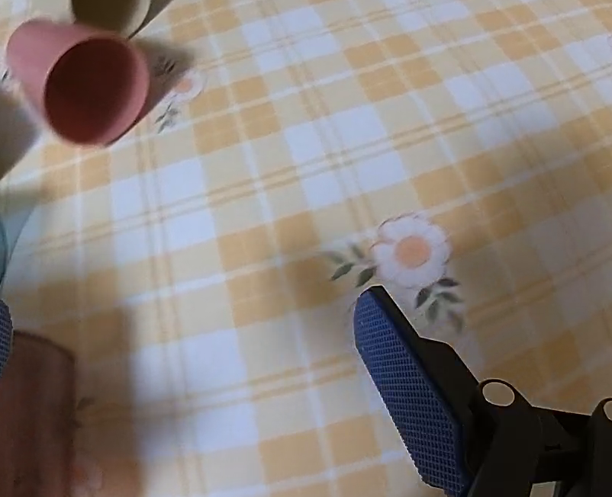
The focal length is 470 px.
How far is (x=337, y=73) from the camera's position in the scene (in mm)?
275

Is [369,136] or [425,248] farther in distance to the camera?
[369,136]

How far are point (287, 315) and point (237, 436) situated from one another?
0.194 ft

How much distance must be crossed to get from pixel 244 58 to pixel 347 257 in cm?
15.3

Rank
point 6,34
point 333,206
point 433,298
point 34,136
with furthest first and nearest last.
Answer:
1. point 6,34
2. point 34,136
3. point 333,206
4. point 433,298

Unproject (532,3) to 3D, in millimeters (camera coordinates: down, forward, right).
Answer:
(-167, 291, 182)

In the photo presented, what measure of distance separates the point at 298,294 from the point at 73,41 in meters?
0.18

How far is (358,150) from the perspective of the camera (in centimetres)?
25.1

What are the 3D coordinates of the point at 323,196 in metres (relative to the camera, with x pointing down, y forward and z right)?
(-0.026, 0.241, 0.009)

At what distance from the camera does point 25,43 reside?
0.788ft

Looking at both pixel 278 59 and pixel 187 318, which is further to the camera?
pixel 278 59

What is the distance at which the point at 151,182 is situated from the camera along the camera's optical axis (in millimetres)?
254

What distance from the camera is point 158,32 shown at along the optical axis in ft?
1.02

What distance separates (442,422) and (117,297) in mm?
188

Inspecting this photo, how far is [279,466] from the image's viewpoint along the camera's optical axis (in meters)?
0.19

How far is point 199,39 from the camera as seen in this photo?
11.89 inches

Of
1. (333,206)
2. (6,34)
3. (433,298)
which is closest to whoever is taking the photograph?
(433,298)

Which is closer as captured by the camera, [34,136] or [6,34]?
[34,136]

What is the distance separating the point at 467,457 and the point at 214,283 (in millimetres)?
169

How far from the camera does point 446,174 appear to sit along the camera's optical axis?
24.0 cm

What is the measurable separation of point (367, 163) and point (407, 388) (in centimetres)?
16.8

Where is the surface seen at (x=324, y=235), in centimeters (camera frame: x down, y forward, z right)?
(-0.6, 23.2, 0.9)

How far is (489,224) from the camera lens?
0.23 meters
